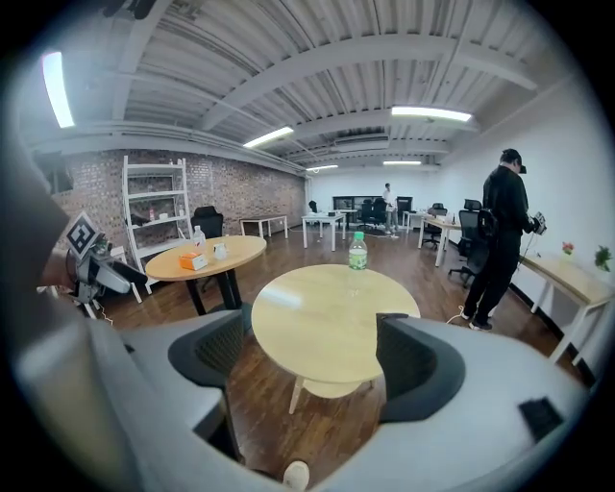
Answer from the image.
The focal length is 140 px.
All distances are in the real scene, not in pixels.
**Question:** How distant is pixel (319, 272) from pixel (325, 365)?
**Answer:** 18.6 inches

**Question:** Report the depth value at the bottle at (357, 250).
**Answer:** 18.5 inches

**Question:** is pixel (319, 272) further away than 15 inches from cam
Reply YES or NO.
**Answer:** YES

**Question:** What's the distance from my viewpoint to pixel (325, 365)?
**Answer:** 10.5 inches

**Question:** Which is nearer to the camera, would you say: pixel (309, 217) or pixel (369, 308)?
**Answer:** pixel (369, 308)

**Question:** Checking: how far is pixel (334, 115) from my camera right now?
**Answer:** 97.3 inches

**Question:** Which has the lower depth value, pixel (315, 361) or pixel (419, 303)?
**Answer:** pixel (315, 361)

